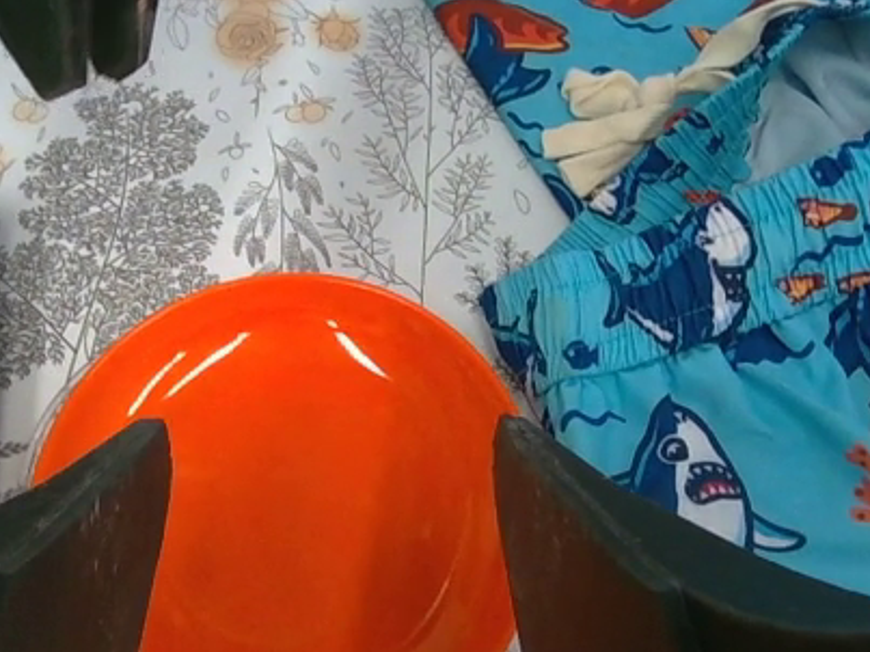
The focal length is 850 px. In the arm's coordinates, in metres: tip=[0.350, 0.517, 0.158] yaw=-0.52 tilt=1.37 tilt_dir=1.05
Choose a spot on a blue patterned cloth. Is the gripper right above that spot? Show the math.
Blue patterned cloth: at (784, 352)
Where the gripper would land: (332, 579)
Gap right in the picture ≈ 0.136 m
Gap up in the picture ≈ 0.059 m
Picture right, in the arm's axes = (cos(yaw), sin(yaw)) = (cos(-0.52), sin(-0.52)) = (0.868, -0.497)
Picture up, in the arm's axes = (-sin(yaw), cos(yaw)) = (0.497, 0.868)
Move = gap right · picture right + gap up · picture up = 0.136 · (0.868, -0.497) + 0.059 · (0.497, 0.868) = (0.147, -0.016) m
Target = tip + move = (0.350, 0.517) + (0.147, -0.016) = (0.497, 0.501) m
Distance to move = √(0.147² + (-0.016)²) = 0.148 m
Lined up (within 0.02 m)? 0.148 ≥ 0.02, so no
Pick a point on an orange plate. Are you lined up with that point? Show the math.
Orange plate: at (329, 605)
Where the gripper would land: (332, 579)
Gap right in the picture ≈ 0.000 m
Gap up in the picture ≈ -0.007 m
Picture right, in the arm's axes = (cos(yaw), sin(yaw)) = (cos(-0.52), sin(-0.52)) = (0.868, -0.497)
Picture up, in the arm's axes = (-sin(yaw), cos(yaw)) = (0.497, 0.868)
Move = gap right · picture right + gap up · picture up = 0.000 · (0.868, -0.497) + (-0.007) · (0.497, 0.868) = (-0.003, -0.006) m
Target = tip + move = (0.350, 0.517) + (-0.003, -0.006) = (0.347, 0.511) m
Distance to move = √((-0.003)² + (-0.006)²) = 0.007 m
Lined up (within 0.02 m)? 0.007 < 0.02, so yes
